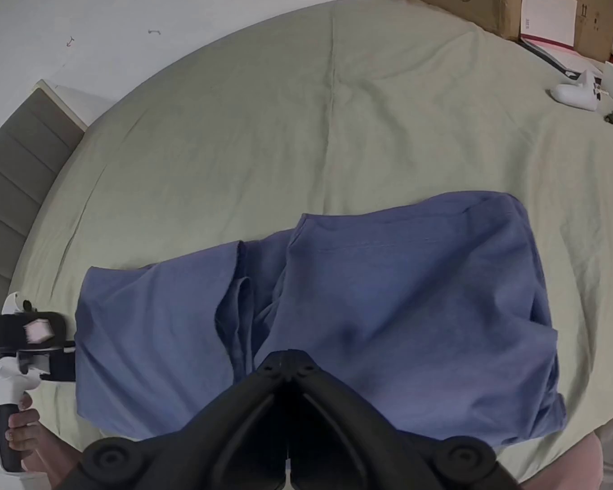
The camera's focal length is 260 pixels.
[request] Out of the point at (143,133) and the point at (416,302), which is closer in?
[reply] point at (416,302)
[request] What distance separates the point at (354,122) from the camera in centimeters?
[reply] 25.7
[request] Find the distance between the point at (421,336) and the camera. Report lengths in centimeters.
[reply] 13.5
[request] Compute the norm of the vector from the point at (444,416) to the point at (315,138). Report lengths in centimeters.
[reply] 27.0
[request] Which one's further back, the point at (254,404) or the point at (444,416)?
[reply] point at (444,416)
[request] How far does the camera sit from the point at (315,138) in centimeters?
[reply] 26.1
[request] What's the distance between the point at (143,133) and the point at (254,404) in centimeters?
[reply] 57.0
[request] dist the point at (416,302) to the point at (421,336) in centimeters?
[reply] 2.2
